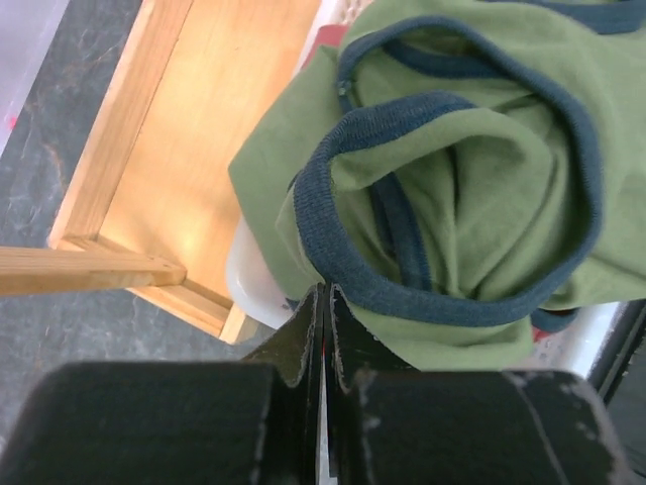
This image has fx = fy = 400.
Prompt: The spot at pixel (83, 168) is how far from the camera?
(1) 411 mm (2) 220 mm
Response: (1)

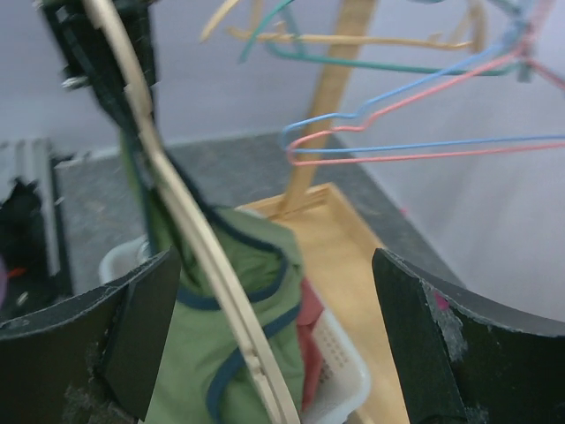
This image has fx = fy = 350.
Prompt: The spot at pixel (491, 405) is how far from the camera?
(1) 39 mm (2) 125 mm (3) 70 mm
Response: (3)

